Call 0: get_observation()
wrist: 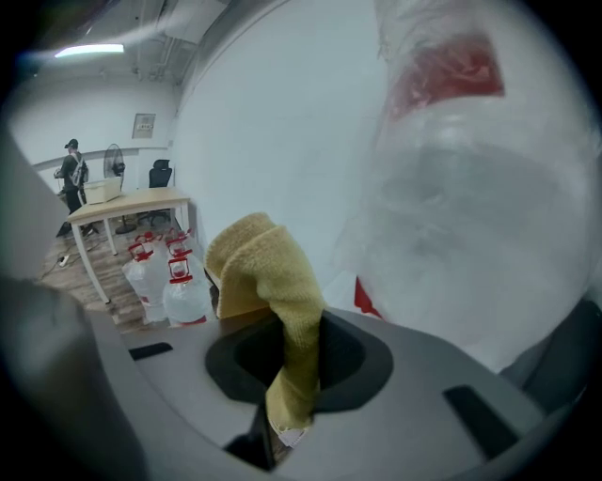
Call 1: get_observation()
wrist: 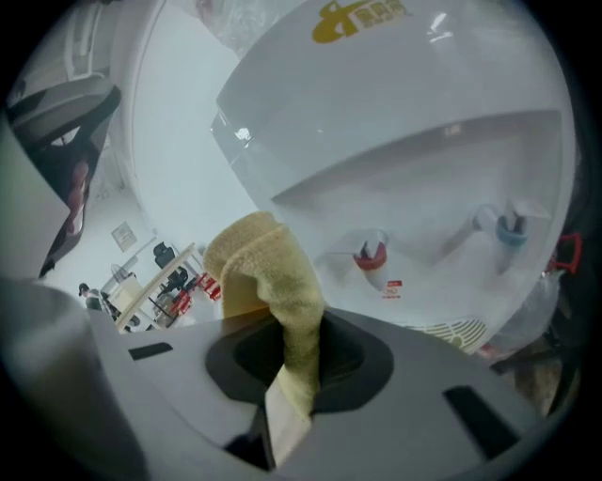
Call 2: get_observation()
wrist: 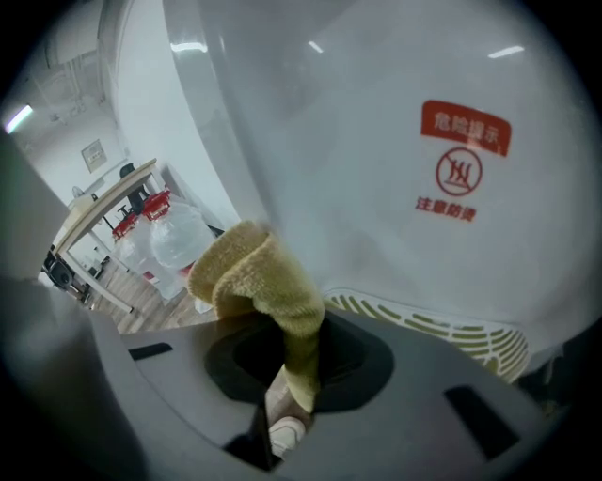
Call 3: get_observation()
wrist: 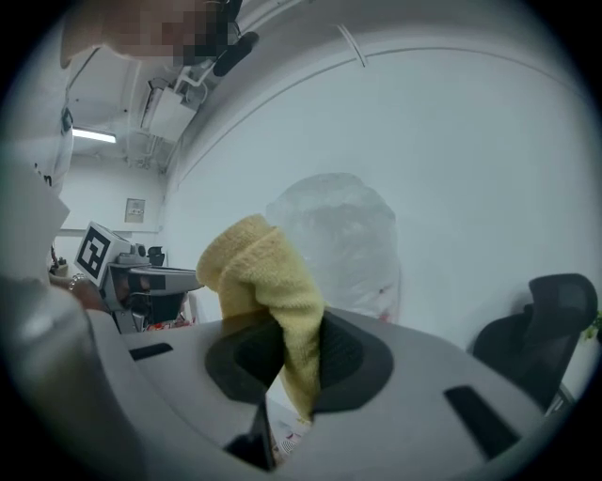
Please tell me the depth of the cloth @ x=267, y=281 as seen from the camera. 8.0 centimeters.
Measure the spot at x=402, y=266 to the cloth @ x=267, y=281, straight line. 41.8 centimeters.
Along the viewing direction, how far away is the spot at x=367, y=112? 39.3 centimeters.
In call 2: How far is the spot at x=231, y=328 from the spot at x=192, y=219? 63.2 centimeters.
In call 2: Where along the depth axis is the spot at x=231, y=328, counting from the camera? 6.6 centimeters.
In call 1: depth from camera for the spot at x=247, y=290 8.8 centimeters.
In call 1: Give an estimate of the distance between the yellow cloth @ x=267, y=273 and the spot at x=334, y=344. 5.9 centimeters.
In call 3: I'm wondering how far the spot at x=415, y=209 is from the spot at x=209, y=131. 182.8 centimeters.
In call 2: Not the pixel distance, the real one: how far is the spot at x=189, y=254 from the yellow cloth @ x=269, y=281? 60.1 centimeters.
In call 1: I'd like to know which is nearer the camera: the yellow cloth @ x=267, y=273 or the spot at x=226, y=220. The yellow cloth @ x=267, y=273.
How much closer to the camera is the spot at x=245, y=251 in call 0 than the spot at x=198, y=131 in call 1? 35.1 centimeters.
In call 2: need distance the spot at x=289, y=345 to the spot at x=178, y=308 95.2 centimeters.
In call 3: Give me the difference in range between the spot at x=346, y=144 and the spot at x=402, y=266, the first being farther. 7.8 centimeters.
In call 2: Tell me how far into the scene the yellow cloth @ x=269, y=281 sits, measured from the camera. 7.8 centimeters.
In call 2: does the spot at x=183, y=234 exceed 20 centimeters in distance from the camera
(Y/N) Y.
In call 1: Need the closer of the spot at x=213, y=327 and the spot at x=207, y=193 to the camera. The spot at x=213, y=327.
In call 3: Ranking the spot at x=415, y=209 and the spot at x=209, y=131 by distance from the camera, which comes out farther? The spot at x=209, y=131.
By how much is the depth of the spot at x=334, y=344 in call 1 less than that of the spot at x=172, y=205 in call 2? 37.2 centimeters.
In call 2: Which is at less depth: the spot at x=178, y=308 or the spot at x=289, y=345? The spot at x=289, y=345.
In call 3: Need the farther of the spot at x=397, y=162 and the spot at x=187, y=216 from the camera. The spot at x=187, y=216.
